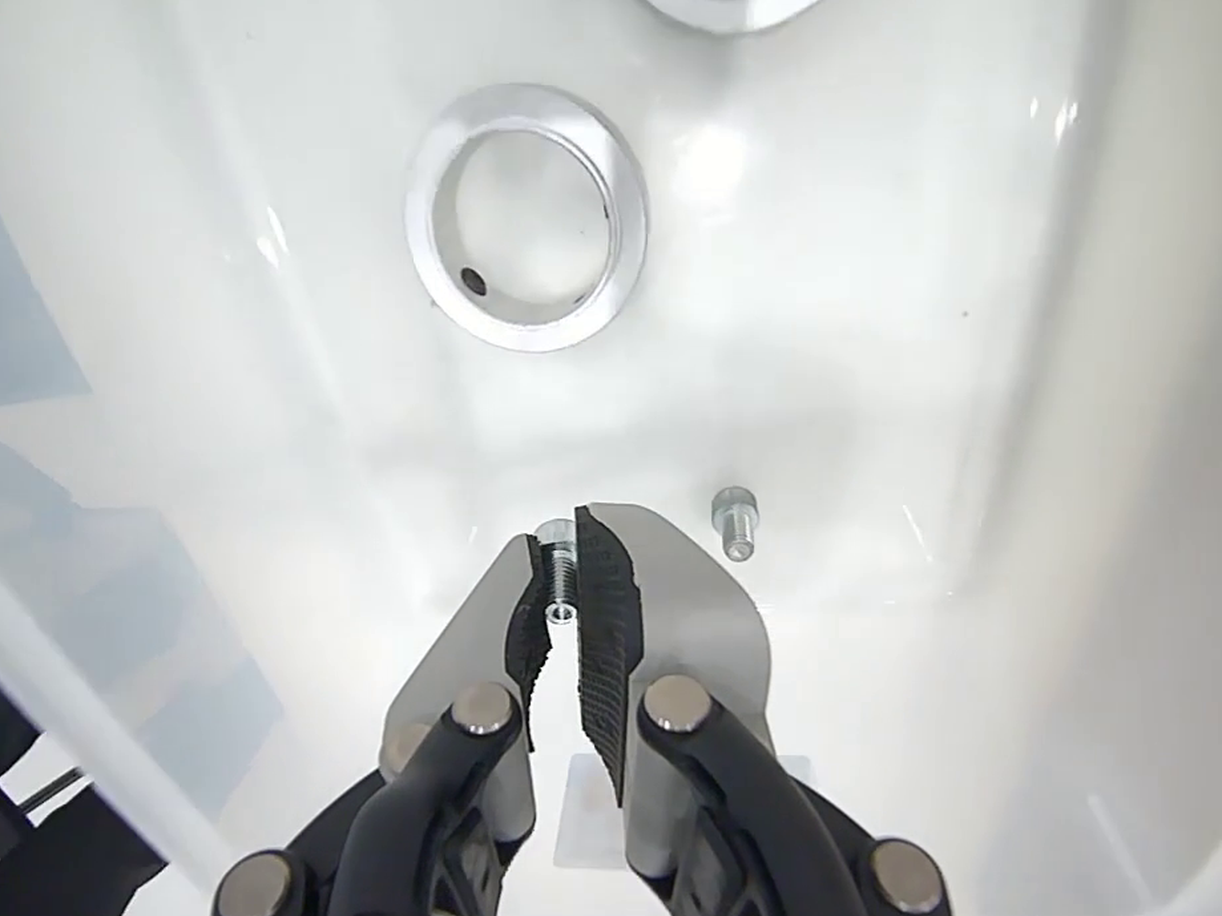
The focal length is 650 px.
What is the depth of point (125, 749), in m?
0.111
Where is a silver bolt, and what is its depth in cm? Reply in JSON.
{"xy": [733, 508], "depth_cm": 17.1}
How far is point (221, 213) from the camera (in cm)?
14.1
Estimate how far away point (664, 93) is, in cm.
12.2
